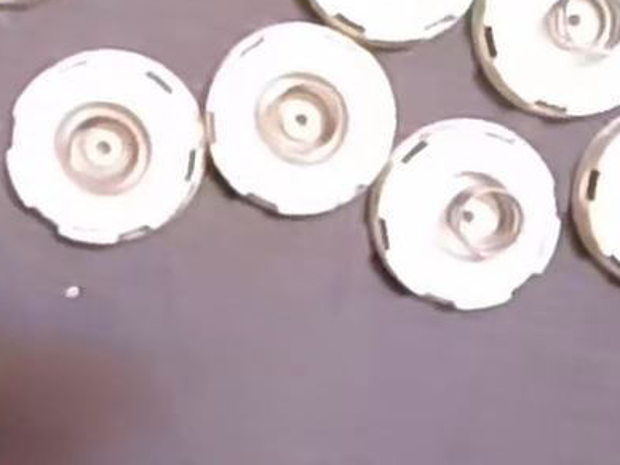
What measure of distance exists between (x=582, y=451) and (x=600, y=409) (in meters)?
0.016

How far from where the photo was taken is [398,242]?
41.6 cm

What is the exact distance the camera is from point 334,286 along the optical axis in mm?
433

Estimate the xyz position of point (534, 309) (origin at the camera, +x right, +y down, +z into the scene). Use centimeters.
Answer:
(7.9, 2.7, 43.2)

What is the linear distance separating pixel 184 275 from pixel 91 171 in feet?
0.160

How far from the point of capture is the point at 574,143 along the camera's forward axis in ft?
1.404

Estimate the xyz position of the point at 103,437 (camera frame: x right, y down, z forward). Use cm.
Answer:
(-7.2, 7.1, 43.6)

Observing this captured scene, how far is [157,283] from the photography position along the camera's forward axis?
16.89 inches

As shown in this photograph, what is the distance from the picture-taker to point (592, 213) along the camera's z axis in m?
0.418

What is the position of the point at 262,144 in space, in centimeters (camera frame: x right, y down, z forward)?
(-1.5, -2.9, 40.9)

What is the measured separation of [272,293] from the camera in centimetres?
43.3

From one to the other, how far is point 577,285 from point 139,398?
0.158 meters

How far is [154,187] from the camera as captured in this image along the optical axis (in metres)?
0.413

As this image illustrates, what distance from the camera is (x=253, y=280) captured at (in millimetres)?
431

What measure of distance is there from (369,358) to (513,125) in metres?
0.096

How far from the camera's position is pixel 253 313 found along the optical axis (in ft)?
1.419

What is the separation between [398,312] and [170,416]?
0.286 feet

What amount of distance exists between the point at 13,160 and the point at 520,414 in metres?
0.194
